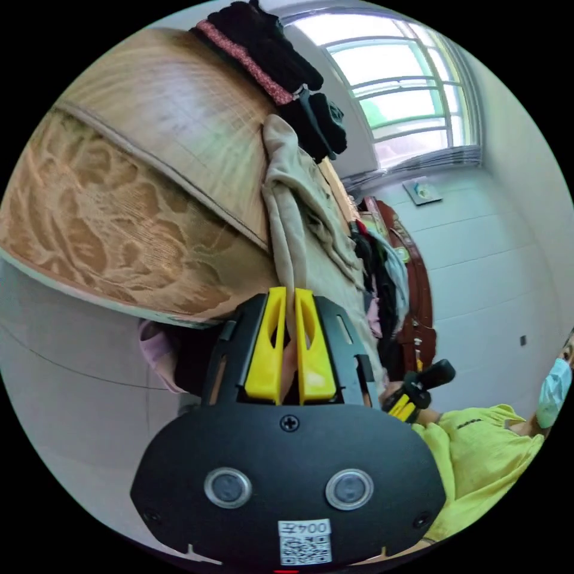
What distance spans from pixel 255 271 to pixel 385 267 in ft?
3.78

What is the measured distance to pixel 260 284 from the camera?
240mm

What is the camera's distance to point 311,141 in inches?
24.05

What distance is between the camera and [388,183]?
2.39 m

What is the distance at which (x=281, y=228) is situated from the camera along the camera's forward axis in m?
0.22

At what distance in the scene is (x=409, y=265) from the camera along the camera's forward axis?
1809mm

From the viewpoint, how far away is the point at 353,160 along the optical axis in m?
2.17

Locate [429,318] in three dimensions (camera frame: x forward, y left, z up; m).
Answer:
(1.508, -1.593, -0.296)

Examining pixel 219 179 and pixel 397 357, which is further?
pixel 397 357

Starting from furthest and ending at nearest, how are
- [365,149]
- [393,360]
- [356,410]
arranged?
[365,149], [393,360], [356,410]

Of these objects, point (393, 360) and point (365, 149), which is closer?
point (393, 360)

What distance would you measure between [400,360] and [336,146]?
1.87m

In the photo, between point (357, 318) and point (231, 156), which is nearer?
point (231, 156)

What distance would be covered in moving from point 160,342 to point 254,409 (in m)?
0.66

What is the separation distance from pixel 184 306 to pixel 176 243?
10.6 centimetres

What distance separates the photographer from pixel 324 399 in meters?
0.06

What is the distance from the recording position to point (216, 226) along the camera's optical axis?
0.17 metres

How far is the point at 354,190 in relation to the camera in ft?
8.54

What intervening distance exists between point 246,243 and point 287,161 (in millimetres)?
202

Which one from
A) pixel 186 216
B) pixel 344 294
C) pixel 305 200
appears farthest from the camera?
pixel 344 294

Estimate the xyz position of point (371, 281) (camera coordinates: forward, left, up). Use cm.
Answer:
(109.2, -57.8, 7.6)

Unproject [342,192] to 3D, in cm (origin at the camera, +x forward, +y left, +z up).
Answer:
(167.1, -61.2, 114.0)

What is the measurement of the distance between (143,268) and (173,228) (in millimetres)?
56
